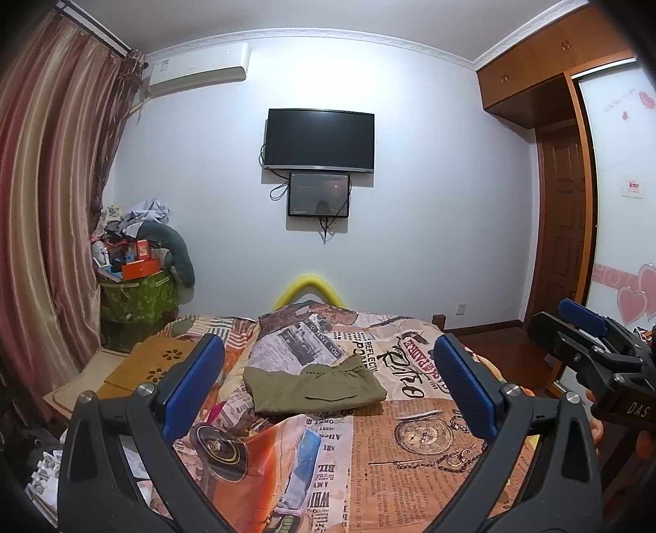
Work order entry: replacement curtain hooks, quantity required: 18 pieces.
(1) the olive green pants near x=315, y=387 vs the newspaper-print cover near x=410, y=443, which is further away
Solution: The olive green pants
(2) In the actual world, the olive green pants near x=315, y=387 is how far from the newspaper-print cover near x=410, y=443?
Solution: About 0.26m
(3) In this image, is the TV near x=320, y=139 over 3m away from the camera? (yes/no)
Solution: No
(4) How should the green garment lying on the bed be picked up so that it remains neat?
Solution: Support it from beneath and lift gently.
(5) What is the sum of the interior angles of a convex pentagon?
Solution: The interior angles of a convex pentagon sum to 540 degrees.
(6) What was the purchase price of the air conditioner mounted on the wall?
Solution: Cannot be determined from the photo.
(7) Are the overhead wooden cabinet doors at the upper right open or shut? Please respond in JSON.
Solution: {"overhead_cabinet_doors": "shut"}
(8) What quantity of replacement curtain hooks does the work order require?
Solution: The work order requires 18 pieces.
